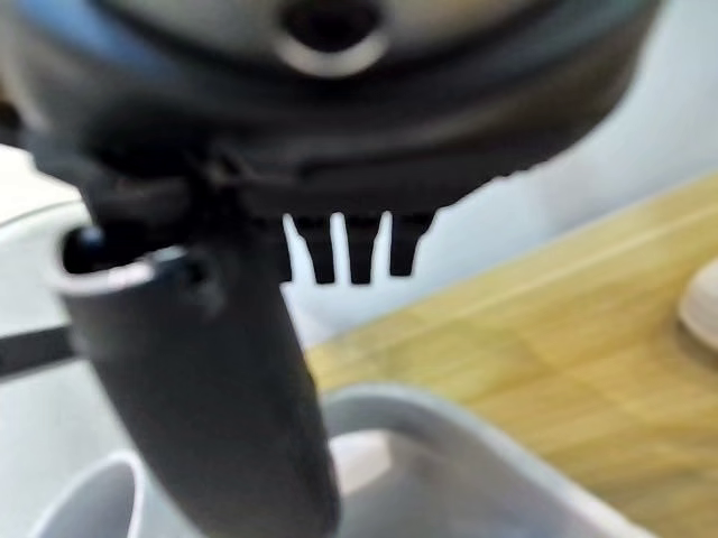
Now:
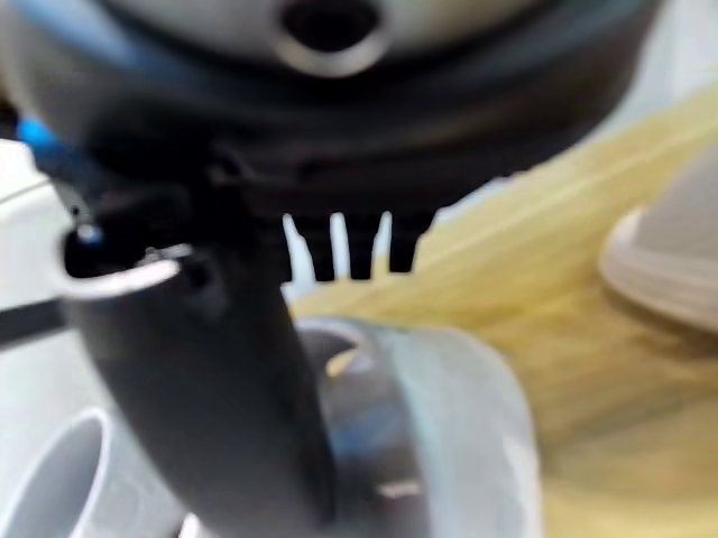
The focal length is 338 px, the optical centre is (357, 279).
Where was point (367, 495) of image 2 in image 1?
out of view
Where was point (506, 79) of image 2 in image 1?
on the gripper
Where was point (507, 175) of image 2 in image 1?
on the gripper
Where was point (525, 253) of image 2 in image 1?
[592, 304]
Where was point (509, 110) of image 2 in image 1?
on the gripper
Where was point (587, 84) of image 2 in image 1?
on the gripper
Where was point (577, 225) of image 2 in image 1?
[645, 278]
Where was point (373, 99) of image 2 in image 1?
on the gripper
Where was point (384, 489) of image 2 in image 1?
out of view
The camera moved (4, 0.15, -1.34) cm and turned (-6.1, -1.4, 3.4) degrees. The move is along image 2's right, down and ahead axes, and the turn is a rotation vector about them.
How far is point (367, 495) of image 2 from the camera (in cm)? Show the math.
In image 1: out of view, so can't triangulate
Estimated depth ≈ 10.4 cm
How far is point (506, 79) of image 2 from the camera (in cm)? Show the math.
In image 1: it moves with the camera, so can't triangulate
Estimated depth ≈ 4.2 cm
